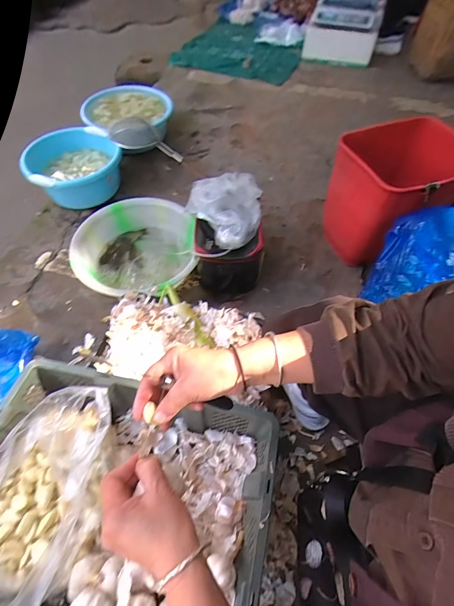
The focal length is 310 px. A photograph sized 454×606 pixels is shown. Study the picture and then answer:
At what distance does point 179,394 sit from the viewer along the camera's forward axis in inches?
12.96

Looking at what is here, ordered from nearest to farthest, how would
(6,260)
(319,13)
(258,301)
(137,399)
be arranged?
(137,399)
(258,301)
(6,260)
(319,13)

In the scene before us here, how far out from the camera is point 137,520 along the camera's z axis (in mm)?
268

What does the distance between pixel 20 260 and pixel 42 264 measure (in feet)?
0.30

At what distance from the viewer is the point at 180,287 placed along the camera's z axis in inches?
39.43

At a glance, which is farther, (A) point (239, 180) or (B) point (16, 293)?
(B) point (16, 293)

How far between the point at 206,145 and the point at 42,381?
4.194 feet

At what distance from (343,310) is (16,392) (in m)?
0.56

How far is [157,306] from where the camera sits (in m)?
0.79

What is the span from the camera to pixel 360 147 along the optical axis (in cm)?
107.2

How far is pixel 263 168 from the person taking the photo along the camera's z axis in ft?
4.81

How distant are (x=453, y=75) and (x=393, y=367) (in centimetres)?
230.0

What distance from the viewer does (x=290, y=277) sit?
3.348 ft

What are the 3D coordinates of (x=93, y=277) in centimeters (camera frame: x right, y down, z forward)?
(-39.8, -7.7, 91.7)

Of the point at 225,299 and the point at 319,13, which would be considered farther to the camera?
the point at 319,13

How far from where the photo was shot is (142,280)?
3.120ft

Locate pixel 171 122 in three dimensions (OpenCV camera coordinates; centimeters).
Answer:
(-26.1, -85.0, 144.8)

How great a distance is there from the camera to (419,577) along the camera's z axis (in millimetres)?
249

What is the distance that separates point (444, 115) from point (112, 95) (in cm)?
177.5

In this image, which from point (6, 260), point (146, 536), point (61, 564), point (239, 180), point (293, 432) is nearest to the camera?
point (146, 536)

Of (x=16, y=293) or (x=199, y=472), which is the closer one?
(x=199, y=472)

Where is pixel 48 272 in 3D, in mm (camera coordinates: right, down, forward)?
(-599, -103, 1035)

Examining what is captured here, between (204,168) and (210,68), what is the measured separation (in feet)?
3.78
